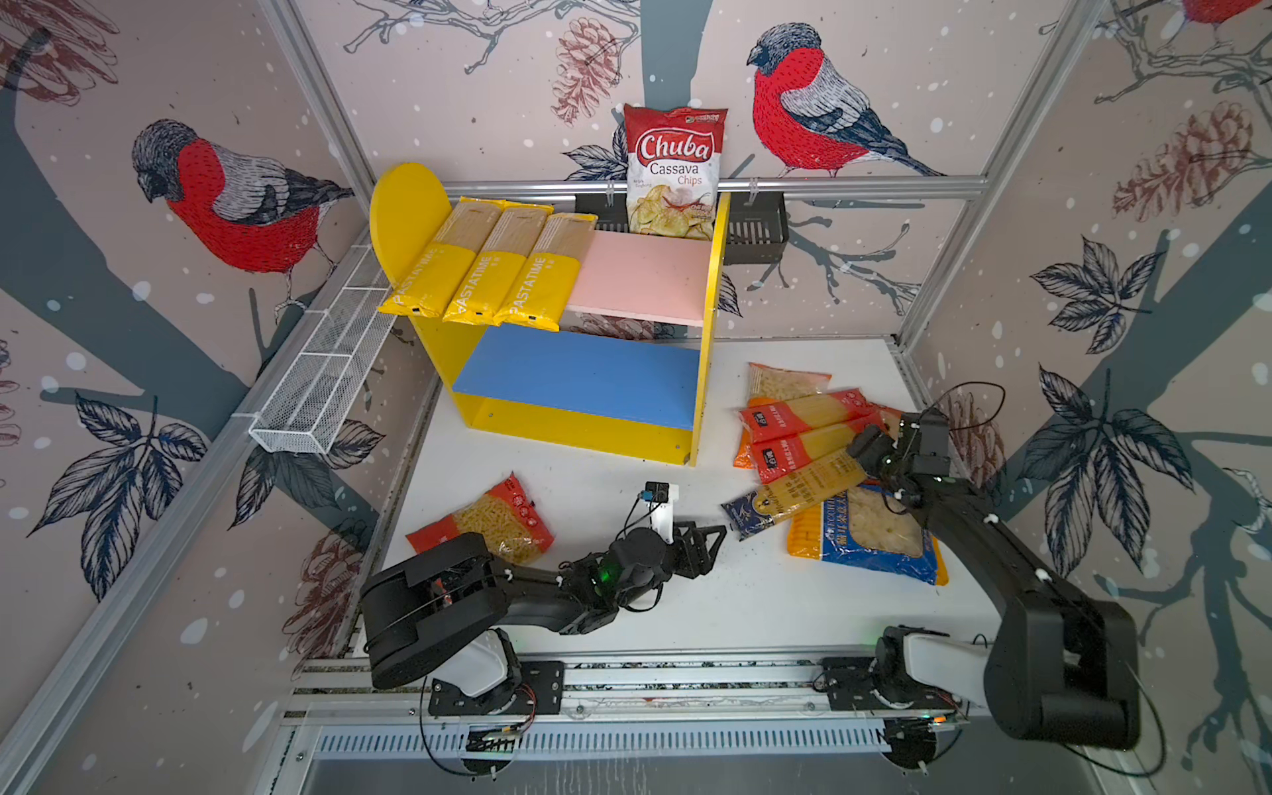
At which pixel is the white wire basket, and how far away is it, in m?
(301, 416), 0.706 m
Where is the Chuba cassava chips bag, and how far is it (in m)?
(674, 154), 0.858 m
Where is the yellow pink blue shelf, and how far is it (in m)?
(627, 368), 0.997 m
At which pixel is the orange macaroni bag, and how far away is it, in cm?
(766, 383), 109.2 cm
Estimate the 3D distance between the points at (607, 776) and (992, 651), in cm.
53.4
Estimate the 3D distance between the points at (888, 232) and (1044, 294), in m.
0.326
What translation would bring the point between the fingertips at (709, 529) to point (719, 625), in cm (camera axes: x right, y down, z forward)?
1.7, 16.4, 0.3
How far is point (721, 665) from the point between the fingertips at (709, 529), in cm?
21.3
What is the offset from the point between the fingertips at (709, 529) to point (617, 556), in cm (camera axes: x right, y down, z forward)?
-14.3, -2.1, -18.6
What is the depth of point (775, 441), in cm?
97.0
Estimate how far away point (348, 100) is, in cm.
83.0
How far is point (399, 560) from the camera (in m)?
0.881
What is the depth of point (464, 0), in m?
0.750
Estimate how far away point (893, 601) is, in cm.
85.9
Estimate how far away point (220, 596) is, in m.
0.644
